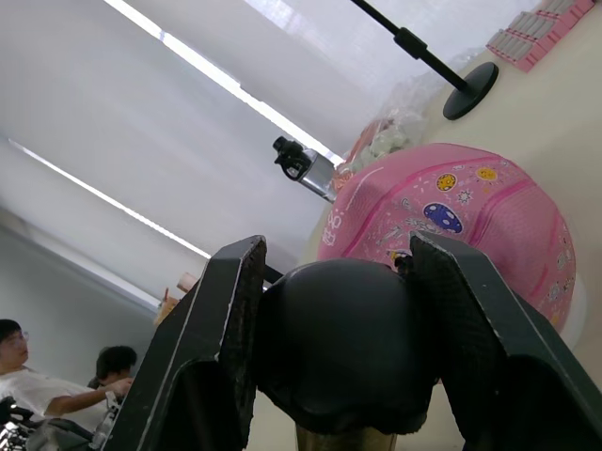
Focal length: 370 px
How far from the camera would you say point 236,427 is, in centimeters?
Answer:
6.3 centimeters
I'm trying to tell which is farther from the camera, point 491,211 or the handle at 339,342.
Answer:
point 491,211
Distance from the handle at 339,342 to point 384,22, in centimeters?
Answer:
57.5 centimeters
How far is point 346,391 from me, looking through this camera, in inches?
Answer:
2.6 inches
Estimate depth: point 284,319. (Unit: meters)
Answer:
0.075 meters
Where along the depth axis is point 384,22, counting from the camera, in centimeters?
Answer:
53.7 centimeters
